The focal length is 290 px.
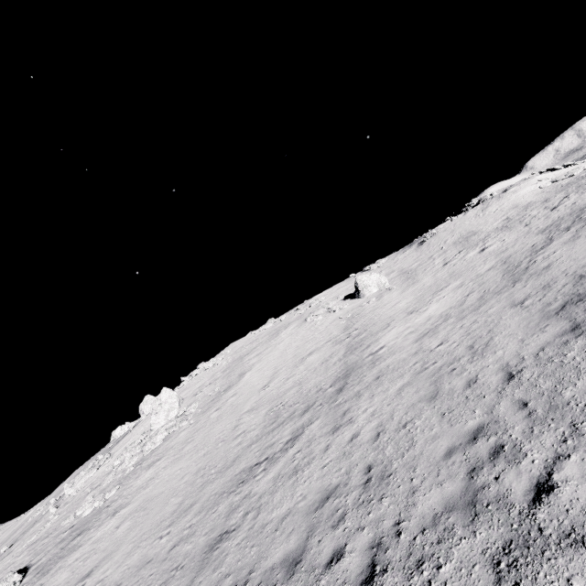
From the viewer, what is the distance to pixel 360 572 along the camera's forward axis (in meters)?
5.43

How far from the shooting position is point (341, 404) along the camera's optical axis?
12859 mm

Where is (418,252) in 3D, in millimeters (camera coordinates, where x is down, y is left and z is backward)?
(-5111, -15791, -36750)

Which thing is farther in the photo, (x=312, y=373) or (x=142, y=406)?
(x=142, y=406)

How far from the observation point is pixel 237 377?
27.8 meters

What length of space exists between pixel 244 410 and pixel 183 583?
11.4m

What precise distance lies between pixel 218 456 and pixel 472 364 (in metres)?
13.4

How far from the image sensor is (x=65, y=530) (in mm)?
19609

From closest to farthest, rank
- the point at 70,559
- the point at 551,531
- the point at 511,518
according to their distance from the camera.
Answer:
the point at 551,531, the point at 511,518, the point at 70,559

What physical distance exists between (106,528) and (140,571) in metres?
7.56

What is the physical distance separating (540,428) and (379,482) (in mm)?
3730

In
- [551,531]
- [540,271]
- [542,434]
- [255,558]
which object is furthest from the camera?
[540,271]

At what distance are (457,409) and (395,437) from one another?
75.2 inches

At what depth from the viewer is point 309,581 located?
19.5ft

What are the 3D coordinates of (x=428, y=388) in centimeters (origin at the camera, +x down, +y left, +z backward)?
(320, -455, -981)

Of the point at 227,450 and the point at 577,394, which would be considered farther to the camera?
the point at 227,450

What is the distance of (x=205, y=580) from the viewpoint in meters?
8.02

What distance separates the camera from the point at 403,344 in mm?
14977

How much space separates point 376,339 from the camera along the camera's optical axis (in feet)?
59.4

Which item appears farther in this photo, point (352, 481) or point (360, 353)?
point (360, 353)

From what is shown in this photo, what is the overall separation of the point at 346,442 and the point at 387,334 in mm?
9038

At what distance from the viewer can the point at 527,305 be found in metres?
10.8

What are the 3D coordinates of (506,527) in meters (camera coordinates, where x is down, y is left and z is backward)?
(3.66, -3.33, -4.56)
